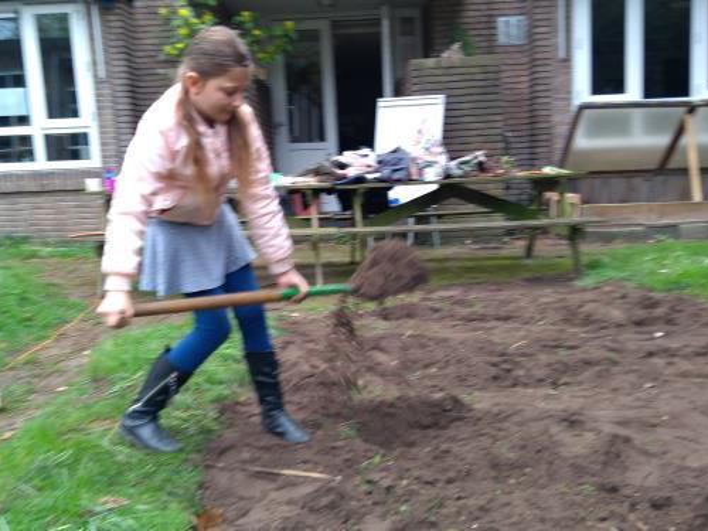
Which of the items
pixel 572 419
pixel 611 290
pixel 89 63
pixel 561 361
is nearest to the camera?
pixel 572 419

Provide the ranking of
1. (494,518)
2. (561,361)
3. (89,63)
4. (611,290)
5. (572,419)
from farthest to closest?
(89,63)
(611,290)
(561,361)
(572,419)
(494,518)

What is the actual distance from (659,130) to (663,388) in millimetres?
5854

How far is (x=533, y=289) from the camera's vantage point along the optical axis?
5.97m

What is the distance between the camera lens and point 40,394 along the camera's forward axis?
3.89m

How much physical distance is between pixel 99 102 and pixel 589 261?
5.91 metres

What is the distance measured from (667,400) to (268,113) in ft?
26.3

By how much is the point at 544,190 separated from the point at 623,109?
2.23 meters

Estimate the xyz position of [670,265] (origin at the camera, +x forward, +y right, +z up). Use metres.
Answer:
(6.14, 2.53, 0.00)

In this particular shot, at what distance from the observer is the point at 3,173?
8967mm

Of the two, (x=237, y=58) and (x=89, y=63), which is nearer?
(x=237, y=58)

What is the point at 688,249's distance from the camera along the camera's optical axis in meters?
6.80

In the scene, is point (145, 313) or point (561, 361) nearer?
point (145, 313)

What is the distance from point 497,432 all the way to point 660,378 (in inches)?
44.9

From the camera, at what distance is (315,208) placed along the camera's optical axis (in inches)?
245

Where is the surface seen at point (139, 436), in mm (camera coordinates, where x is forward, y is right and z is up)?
(2932, -844, -674)

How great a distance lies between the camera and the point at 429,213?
22.9 feet

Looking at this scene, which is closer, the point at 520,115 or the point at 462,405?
the point at 462,405

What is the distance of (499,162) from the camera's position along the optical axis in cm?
753

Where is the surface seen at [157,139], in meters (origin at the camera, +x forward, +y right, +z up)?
(2.54, -0.67, 0.43)

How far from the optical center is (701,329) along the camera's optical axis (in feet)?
14.8

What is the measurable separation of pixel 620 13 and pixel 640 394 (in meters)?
6.85

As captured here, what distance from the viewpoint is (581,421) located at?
10.2 ft
